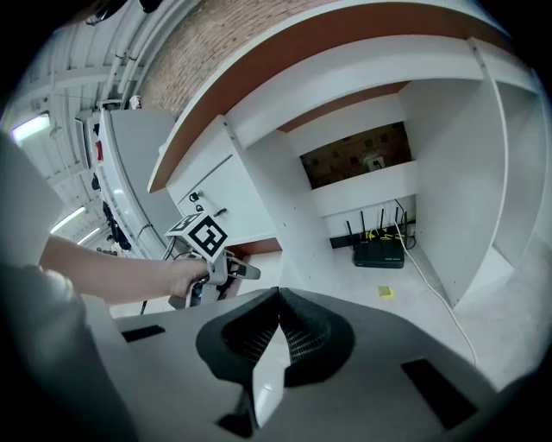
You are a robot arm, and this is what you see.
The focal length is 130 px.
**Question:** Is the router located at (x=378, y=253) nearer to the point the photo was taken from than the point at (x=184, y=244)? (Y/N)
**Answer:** N

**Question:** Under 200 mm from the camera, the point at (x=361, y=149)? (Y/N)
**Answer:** N

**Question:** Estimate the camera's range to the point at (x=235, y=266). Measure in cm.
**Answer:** 22.5 cm

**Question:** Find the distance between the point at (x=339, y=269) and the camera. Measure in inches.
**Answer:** 26.8 in

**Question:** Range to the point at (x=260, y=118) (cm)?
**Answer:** 18.5 cm

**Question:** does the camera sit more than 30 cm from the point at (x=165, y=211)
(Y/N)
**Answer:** Y

